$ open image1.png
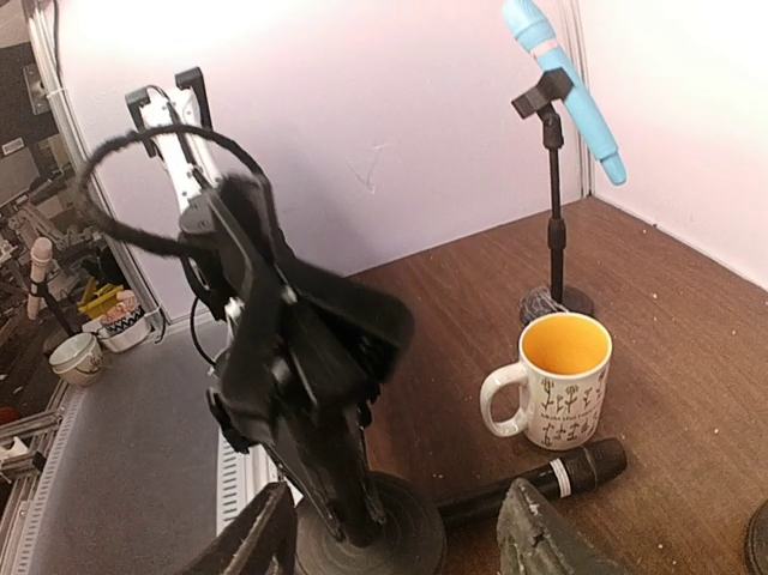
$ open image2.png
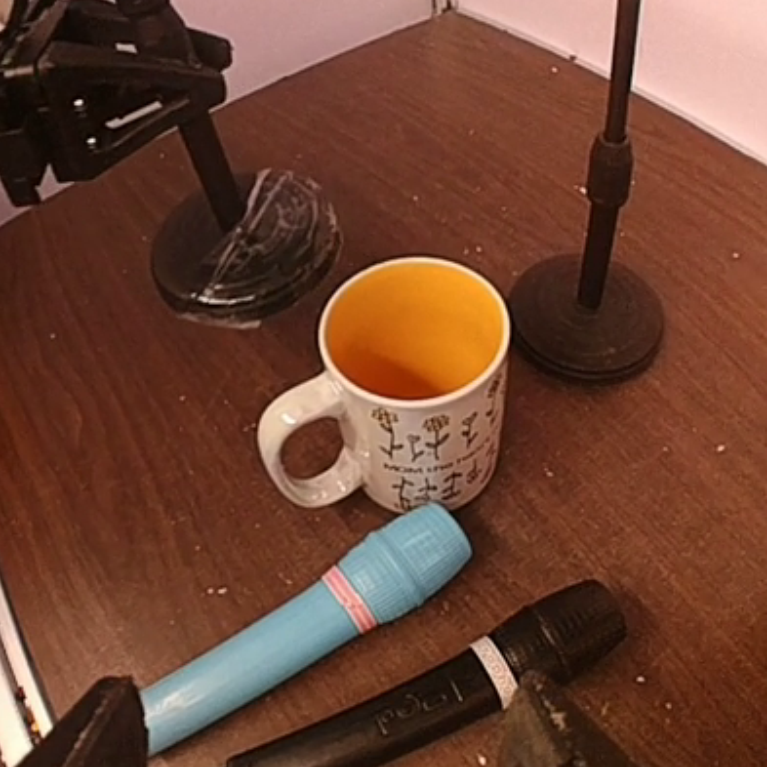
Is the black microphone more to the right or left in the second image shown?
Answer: right
